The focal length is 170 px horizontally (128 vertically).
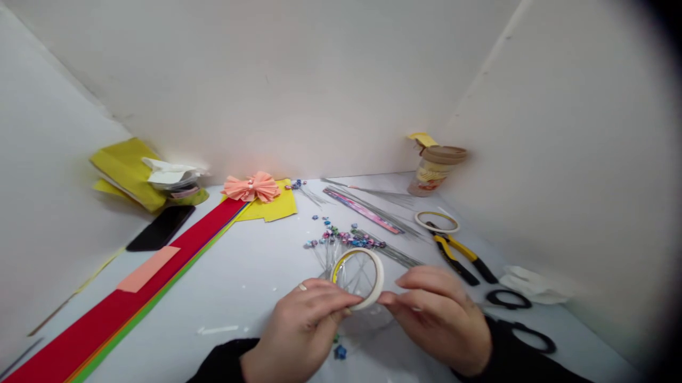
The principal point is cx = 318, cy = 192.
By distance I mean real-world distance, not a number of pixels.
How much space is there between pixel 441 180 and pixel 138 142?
2.487 ft

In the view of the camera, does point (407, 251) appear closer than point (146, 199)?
Yes

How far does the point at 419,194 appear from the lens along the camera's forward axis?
0.483 metres

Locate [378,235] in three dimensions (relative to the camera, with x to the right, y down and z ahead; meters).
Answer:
(0.133, 0.129, 0.374)

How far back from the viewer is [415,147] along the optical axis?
0.478 meters

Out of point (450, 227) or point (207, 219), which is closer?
point (450, 227)

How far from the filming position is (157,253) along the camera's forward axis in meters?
0.336

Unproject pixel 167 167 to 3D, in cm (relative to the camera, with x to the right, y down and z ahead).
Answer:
(-41.9, -8.9, 46.4)

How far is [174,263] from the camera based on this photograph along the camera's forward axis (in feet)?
1.048

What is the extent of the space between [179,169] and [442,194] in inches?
29.33

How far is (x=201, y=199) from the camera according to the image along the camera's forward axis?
0.496 meters

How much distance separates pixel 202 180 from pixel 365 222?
502 millimetres

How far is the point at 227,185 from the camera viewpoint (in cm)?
43.8

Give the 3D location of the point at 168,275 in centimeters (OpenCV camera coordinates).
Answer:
(-27.4, 20.3, 30.4)

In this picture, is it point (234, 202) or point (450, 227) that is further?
point (234, 202)

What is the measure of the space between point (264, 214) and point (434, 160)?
0.453 metres

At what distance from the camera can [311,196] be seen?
19.60 inches

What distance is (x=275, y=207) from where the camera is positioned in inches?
17.95

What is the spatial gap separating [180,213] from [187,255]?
232 millimetres

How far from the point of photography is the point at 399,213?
1.409 ft

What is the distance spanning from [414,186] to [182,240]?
0.604m
